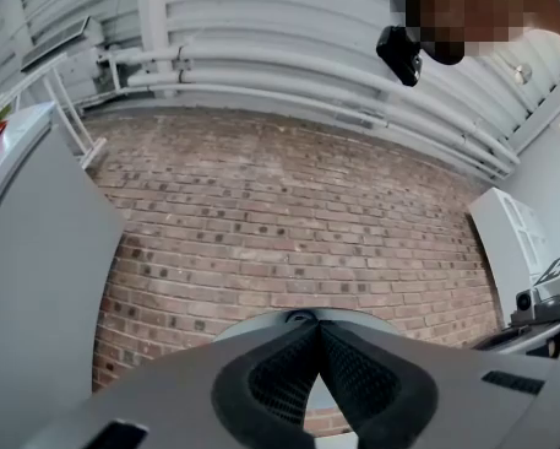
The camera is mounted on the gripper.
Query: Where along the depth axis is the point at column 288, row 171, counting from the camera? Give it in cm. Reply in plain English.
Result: From where the picture was taken, the point at column 288, row 171 is about 101 cm away.
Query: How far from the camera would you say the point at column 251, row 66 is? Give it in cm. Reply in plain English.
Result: From the viewpoint of this photo, the point at column 251, row 66 is 104 cm away.
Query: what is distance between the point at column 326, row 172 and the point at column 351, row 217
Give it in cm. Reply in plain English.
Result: The point at column 326, row 172 and the point at column 351, row 217 sit about 32 cm from each other.
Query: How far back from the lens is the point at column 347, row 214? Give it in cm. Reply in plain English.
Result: The estimated depth of the point at column 347, row 214 from the camera is 90 cm.
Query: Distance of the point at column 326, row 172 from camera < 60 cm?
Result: no
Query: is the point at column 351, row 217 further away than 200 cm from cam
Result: no
